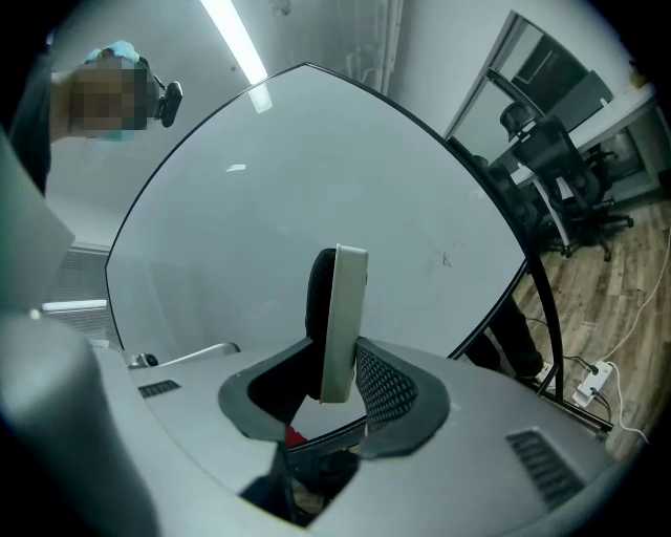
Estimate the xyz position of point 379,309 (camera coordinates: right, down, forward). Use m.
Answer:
(0.065, 0.069, 0.230)

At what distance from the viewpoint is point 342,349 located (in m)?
0.10

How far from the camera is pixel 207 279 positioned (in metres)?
0.26

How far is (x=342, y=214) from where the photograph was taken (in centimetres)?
24.9

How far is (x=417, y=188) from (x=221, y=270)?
14.97 inches

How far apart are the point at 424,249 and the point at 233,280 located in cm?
32.7

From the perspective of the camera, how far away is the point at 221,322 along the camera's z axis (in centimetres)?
24.7

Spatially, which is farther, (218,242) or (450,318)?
(218,242)

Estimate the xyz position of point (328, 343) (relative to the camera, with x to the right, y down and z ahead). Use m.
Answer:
(-0.005, 0.051, 0.095)

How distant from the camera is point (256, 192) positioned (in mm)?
264

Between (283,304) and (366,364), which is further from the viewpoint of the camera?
(283,304)

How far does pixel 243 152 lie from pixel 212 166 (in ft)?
0.30

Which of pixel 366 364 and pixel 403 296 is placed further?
pixel 403 296

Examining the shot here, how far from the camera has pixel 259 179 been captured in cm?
26.6

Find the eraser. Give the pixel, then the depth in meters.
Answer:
[339,314], 0.096 meters

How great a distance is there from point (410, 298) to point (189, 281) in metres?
0.42

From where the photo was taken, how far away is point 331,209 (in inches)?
9.87

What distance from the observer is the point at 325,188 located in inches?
10.03
